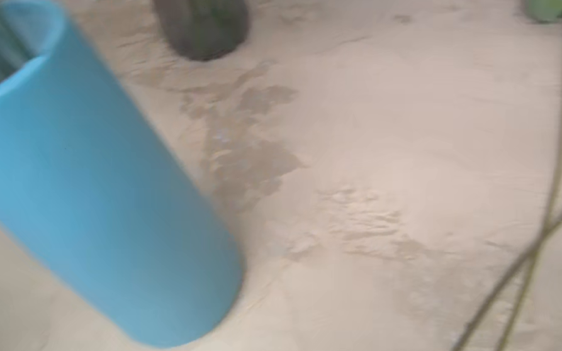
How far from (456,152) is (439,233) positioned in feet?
0.249

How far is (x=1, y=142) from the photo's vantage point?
16.3 centimetres

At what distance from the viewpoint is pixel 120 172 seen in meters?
0.200

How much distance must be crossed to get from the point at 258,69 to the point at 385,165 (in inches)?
7.27

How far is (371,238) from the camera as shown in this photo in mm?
330

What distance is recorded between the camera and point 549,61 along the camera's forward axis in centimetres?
39.2

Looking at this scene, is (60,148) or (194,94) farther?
(194,94)

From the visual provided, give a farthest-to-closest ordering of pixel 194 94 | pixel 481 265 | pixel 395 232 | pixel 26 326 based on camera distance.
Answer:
pixel 194 94 → pixel 26 326 → pixel 395 232 → pixel 481 265

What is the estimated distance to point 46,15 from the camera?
0.184 metres

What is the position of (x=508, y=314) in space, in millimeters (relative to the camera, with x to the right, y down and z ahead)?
(154, 88, 278)

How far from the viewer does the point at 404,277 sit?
1.008 feet

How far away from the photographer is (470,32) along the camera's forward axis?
0.437 meters

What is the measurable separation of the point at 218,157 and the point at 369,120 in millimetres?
147

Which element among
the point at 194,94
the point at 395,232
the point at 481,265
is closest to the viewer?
the point at 481,265

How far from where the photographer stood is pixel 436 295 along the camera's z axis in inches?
11.63

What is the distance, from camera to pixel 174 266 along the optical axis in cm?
25.1

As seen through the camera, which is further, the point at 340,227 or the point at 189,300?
the point at 340,227

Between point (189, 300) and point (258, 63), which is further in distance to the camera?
point (258, 63)

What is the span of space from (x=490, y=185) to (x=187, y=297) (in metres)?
0.245

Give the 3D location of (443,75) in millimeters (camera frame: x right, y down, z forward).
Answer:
(161, -91, 409)

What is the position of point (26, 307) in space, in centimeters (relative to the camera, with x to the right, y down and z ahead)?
(-20.7, 10.2, 36.2)

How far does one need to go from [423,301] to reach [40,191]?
0.242 m

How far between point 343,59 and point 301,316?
26.0 centimetres
